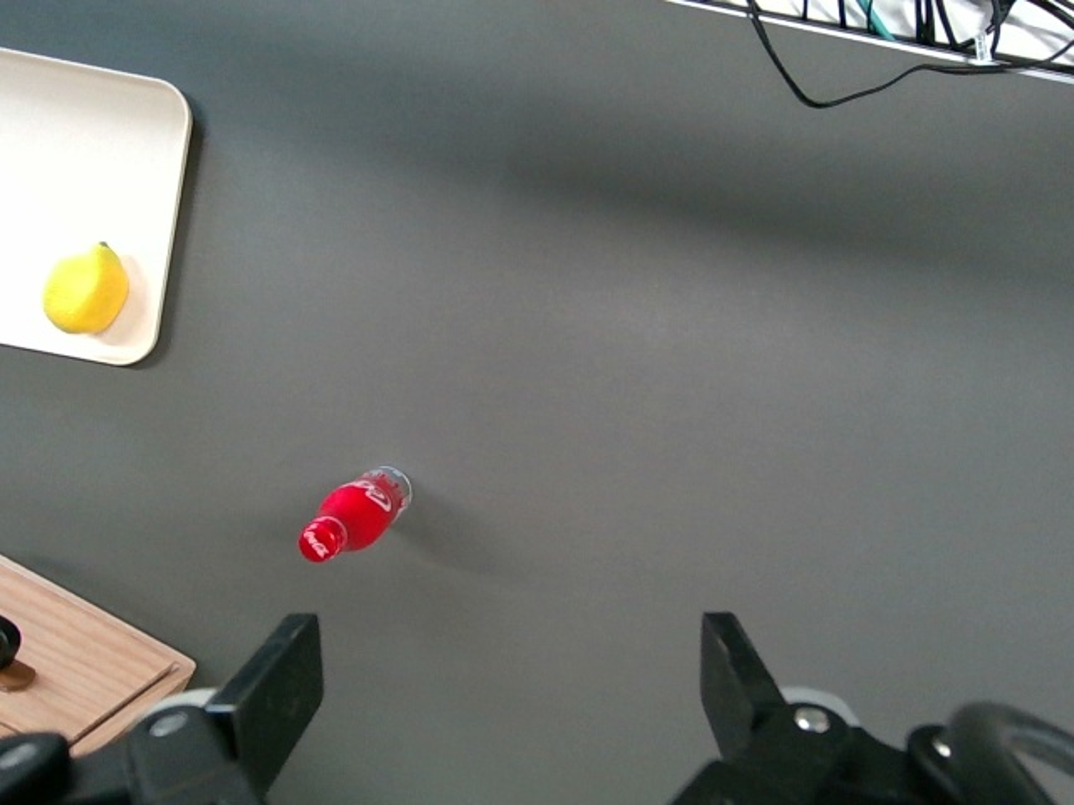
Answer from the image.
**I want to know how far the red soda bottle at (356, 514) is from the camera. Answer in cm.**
53.1 centimeters

